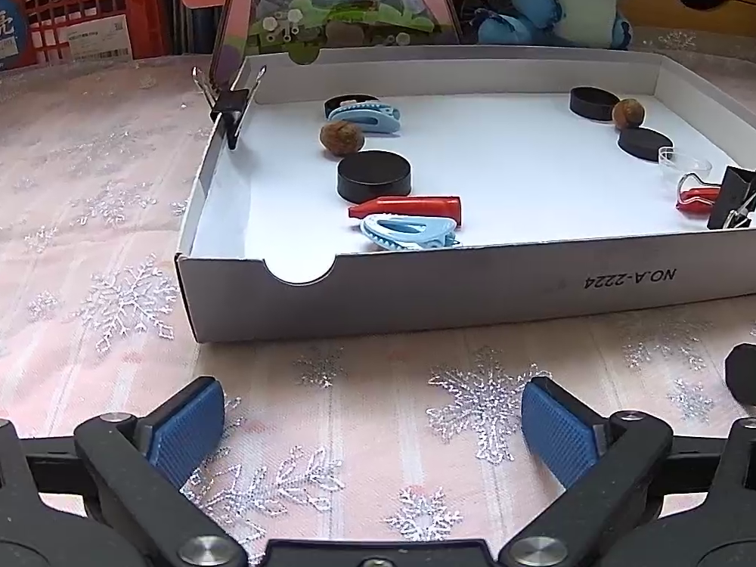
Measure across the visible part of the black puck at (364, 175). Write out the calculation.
Actual size ≈ 3.3 cm
Edges: (337, 180), (410, 168)
Size in pixels = √((410 - 337)² + (180 - 168)²) = 74 px
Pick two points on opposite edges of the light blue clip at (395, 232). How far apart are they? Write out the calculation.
Actual size ≈ 3.5 cm
Edges: (363, 232), (454, 232)
Size in pixels = 454 - 363 = 91 px
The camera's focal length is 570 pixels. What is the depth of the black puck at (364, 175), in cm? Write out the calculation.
Distance = focal length × actual size / size in pixels = 570 × 3.3 / 74 = 25.4 cm
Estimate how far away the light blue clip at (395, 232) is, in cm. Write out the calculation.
Distance = focal length × actual size / size in pixels = 570 × 3.5 / 91 = 21.9 cm
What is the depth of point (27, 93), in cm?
39.0
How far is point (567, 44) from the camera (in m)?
0.372
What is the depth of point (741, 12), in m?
0.451
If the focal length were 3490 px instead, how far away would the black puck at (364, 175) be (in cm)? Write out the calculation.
Distance = focal length × actual size / size in pixels = 3490 × 3.3 / 74 = 155.6 cm
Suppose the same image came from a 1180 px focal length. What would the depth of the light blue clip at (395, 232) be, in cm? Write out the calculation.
Distance = focal length × actual size / size in pixels = 1180 × 3.5 / 91 = 45.4 cm
